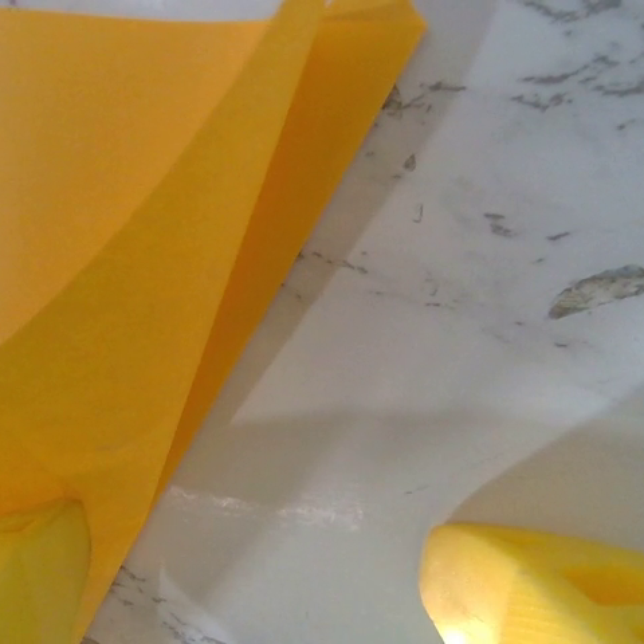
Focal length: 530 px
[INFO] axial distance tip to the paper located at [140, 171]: 1.9 centimetres
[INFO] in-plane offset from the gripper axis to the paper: 2.2 centimetres to the left; 5.9 centimetres up
